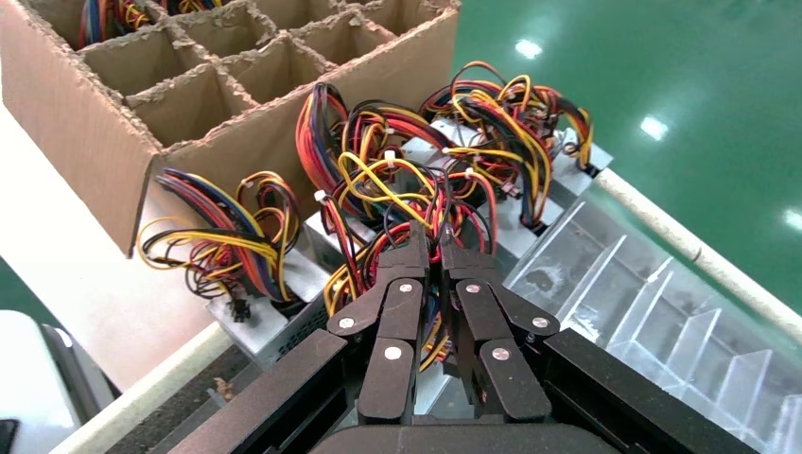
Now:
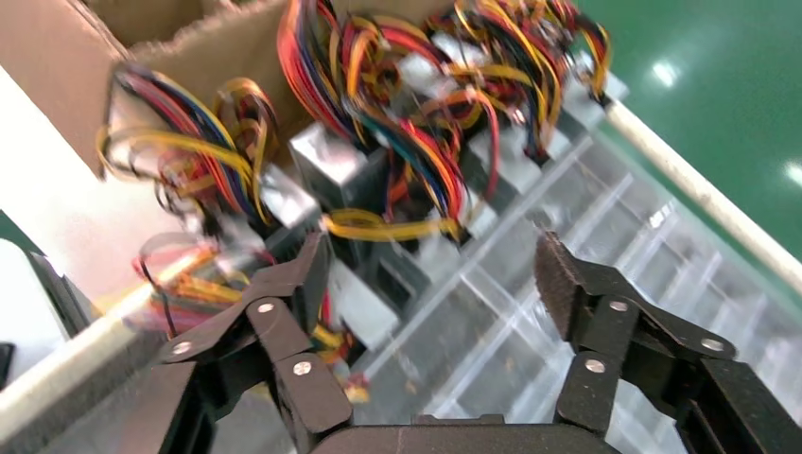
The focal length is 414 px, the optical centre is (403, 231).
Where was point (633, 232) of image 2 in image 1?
[633, 288]
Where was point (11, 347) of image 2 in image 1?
[15, 423]
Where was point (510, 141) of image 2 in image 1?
[506, 212]
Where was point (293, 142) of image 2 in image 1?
[307, 220]
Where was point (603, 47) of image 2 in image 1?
[586, 126]
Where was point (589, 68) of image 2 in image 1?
[575, 144]
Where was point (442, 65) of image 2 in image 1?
[441, 146]
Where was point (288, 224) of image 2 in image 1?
[309, 301]
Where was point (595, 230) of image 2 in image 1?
[593, 288]
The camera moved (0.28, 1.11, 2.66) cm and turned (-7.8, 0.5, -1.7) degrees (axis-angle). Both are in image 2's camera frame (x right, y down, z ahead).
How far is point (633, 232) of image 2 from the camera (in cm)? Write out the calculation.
In image 1: (633, 288)
Lens distortion: small
Corrected for the turn = (633, 288) rotated by (7.8, -0.5, 1.7) degrees = (625, 238)
Parallax in x = 625 - 633 = -8 px, too small to triangulate
Estimated depth ~ 56.2 cm
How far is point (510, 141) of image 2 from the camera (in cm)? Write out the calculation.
In image 1: (506, 212)
Lens distortion: small
Corrected for the turn = (506, 212) rotated by (7.8, -0.5, 1.7) degrees = (505, 158)
Parallax in y = 158 - 141 = 17 px
Pixels from centre = 158 - 231 = -73 px
Depth = (focal length * move down - pixels from centre * move ahead) / parallax = (414 * 1.11 - (-73) * 2.66) / 17 = (459.54 - (-194.18)) / 17 = 653.72 / 17 = 38.5 cm
